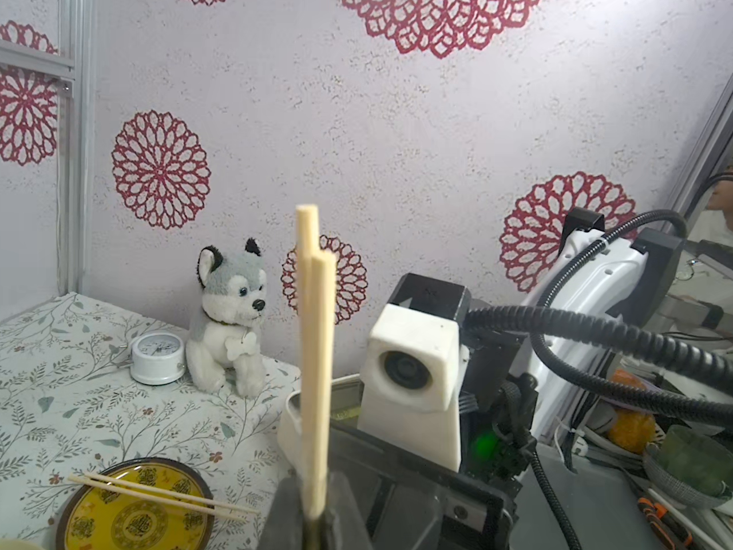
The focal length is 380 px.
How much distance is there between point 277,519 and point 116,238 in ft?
2.75

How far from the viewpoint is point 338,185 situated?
2.232 feet

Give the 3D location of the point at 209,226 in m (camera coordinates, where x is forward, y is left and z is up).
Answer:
(0.720, 0.309, 0.088)

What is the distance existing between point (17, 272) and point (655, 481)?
116.6cm

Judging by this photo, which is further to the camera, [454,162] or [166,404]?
[454,162]

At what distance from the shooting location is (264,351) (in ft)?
2.58

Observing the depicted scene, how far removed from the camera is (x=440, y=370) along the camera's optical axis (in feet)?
0.47

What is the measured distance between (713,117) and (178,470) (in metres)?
0.87

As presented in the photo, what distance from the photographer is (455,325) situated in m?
0.15

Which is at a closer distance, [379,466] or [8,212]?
[379,466]

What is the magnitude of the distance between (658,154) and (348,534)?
0.74 meters

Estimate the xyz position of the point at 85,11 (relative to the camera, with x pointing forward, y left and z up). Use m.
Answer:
(0.615, 0.487, 0.429)

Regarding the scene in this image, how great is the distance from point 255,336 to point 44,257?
46.1cm

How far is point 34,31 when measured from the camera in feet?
1.84

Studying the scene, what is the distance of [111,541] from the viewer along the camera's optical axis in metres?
0.37

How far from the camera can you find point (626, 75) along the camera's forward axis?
0.61 meters

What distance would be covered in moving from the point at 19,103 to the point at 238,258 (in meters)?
0.44

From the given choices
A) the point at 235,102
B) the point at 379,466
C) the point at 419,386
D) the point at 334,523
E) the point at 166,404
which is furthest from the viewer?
the point at 235,102

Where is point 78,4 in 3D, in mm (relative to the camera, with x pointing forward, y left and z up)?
(604, 492, 433)

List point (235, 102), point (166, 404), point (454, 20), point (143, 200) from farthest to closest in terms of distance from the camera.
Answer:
point (143, 200), point (235, 102), point (454, 20), point (166, 404)

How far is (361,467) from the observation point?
17.6 cm

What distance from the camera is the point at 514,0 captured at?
1.938ft

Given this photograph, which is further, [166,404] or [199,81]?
[199,81]
